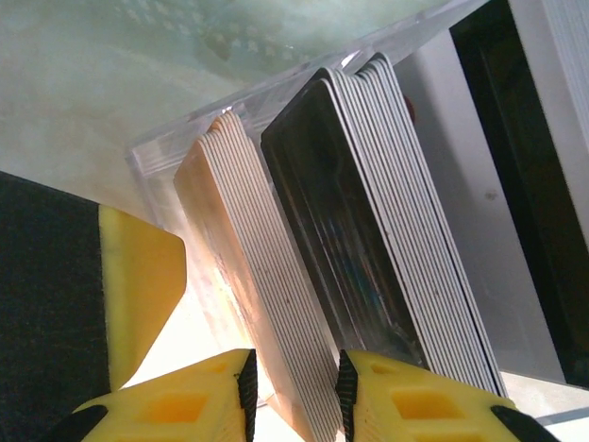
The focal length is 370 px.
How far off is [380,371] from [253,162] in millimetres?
54

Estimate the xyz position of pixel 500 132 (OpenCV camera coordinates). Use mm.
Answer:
(43, -18, 77)

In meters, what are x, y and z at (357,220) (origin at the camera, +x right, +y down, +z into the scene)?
(0.013, 0.000, 0.077)

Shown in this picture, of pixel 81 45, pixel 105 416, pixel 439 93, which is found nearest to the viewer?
pixel 105 416

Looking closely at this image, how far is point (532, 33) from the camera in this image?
0.224 feet

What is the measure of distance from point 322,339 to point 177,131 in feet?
0.324

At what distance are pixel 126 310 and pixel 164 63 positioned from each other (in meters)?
0.107

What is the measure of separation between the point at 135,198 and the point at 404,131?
11.0 cm

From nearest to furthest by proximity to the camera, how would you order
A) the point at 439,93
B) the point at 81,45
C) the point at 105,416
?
the point at 105,416 → the point at 439,93 → the point at 81,45

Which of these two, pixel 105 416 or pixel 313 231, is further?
pixel 313 231

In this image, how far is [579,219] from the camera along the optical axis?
0.234 ft

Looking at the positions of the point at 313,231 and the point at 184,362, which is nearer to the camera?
the point at 313,231

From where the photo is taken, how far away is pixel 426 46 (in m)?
0.082

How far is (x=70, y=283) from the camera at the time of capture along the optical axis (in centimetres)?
6.3

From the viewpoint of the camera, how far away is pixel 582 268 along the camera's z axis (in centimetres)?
7.3

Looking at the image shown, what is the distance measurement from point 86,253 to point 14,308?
13 mm

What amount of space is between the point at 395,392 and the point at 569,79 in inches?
2.61

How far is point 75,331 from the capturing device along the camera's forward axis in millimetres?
64

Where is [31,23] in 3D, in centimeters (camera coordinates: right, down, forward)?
(-9.9, -7.5, 14.1)

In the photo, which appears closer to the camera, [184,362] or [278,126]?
[278,126]

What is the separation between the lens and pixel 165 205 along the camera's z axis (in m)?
0.146

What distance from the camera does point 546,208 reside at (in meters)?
0.075

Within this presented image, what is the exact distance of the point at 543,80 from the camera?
2.73 inches
